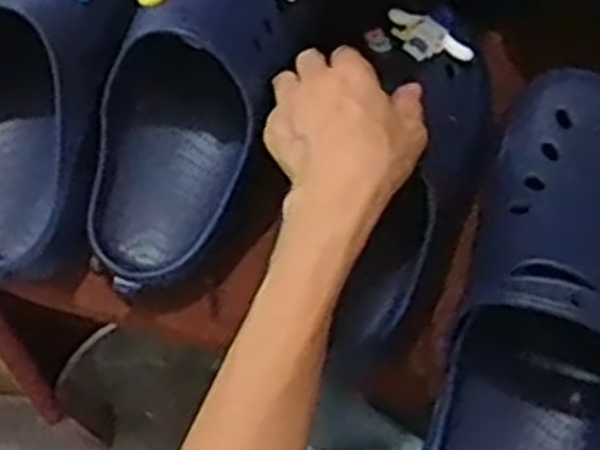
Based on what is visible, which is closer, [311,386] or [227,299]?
[311,386]

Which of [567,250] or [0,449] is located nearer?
[567,250]

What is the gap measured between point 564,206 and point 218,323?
0.227 metres

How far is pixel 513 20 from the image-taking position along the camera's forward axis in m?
0.705

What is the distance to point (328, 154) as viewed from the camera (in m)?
0.523

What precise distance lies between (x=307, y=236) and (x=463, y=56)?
0.210 metres

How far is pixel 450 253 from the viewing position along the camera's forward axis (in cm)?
64.8

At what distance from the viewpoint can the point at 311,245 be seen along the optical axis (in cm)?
50.6

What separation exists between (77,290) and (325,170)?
20.8 centimetres

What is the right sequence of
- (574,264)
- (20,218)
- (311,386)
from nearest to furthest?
(311,386)
(574,264)
(20,218)

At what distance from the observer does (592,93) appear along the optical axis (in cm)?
63.7

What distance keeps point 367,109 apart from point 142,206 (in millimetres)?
182

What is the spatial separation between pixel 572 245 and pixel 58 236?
12.41 inches

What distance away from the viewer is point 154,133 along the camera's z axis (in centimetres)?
64.2

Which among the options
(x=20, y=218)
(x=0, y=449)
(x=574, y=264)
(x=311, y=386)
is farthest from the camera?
(x=0, y=449)

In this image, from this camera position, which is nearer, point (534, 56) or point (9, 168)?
point (9, 168)

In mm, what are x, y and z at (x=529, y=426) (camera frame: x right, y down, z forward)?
(137, 120, 597)

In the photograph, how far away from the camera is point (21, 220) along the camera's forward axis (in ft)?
2.042

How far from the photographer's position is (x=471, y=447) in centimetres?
58.7

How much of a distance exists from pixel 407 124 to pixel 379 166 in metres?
0.041

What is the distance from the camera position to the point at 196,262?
0.625 metres

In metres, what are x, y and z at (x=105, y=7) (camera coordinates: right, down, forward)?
(-0.124, -0.138, 0.613)

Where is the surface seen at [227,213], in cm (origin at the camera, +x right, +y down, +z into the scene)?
(-4.7, -0.7, 63.0)
